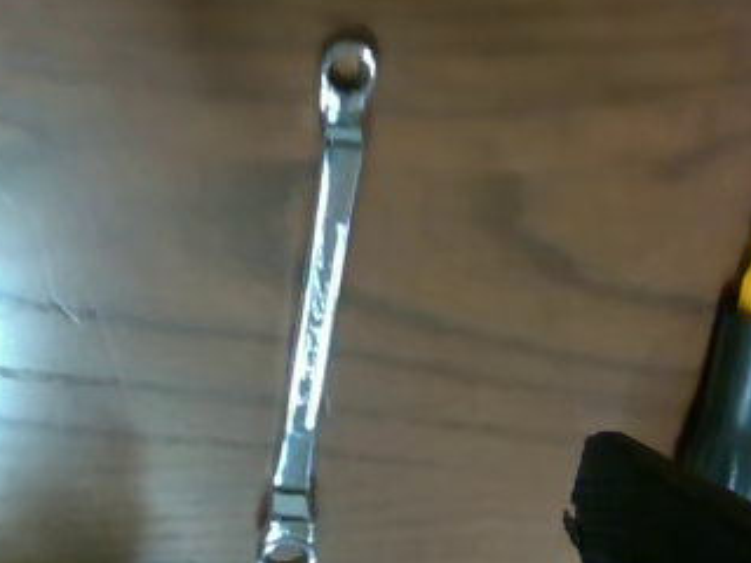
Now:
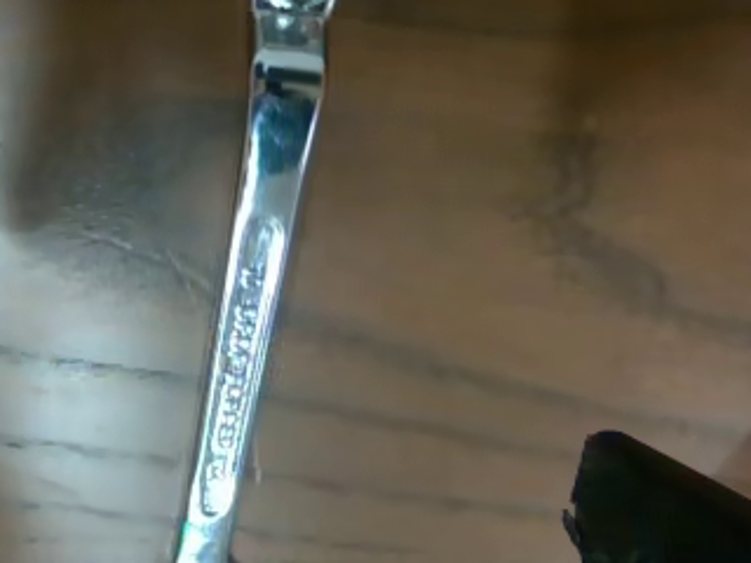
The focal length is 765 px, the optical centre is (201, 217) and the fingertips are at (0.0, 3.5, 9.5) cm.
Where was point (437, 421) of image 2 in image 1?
[440, 364]
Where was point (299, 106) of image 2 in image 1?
[349, 162]
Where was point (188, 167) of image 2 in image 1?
[286, 200]
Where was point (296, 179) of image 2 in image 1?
[350, 203]
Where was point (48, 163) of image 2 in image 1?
[200, 202]
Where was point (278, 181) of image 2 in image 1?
[339, 205]
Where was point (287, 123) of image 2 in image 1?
[343, 172]
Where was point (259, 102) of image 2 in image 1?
[328, 160]
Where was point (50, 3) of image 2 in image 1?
[200, 111]
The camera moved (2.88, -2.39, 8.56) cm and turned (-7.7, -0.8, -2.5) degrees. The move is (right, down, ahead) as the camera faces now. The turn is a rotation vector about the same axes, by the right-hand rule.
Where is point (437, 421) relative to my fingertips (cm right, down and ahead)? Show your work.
Match in image 1: (440, 364)
Lens distortion: small
With the camera's turn undone = (440, 364) rotated by (7.7, 0.8, 2.5) degrees = (443, 270)
Parallax in y = 270 - 421 = -151 px
Pixels from centre = 270 - 217 = 53 px
Depth = (focal length × move down - pixels from centre × move ahead) / parallax = (765 × (-2.39) - 53 × 8.56) / (-151) = (-1828.35 - 453.68) / (-151) = -2282.03 / (-151) = 15.1 cm
Right of the camera = (x - centre x) × depth / focal length = (437 - 201) × 15.1 / 765 = 4.7 cm
Down from the camera = (y - centre y) × depth / focal length = (421 - 217) × 15.1 / 765 = 4.0 cm
From the fingertips = (right, down, depth) - fingertips = (4.7, 4.0, 15.1) - (0.0, 3.5, 9.5) = (4.7, 0.5, 5.6) cm
Between the fingers? no
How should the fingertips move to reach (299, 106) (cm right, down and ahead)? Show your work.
Match in image 1: (349, 162)
Lens distortion: small
With the camera's turn undone = (349, 162) rotated by (7.7, 0.8, 2.5) degrees = (368, 64)
Parallax in x = 368 - 299 = 69 px
Pixels from centre = 368 - 201 = 167 px
Depth = (focal length × move right - pixels from centre × move ahead) / parallax = (765 × 2.88 - 167 × 8.56) / 69 = (2203.2 - 1429.52) / 69 = 773.68 / 69 = 11.2 cm
Right of the camera = (x - centre x) × depth / focal length = (299 - 201) × 11.2 / 765 = 1.4 cm
Down from the camera = (y - centre y) × depth / focal length = (106 - 217) × 11.2 / 765 = -1.6 cm
From the fingertips = (right, down, depth) - fingertips = (1.4, -1.6, 11.2) - (0.0, 3.5, 9.5) = (1.4, -5.1, 1.7) cm
Between the fingers? no
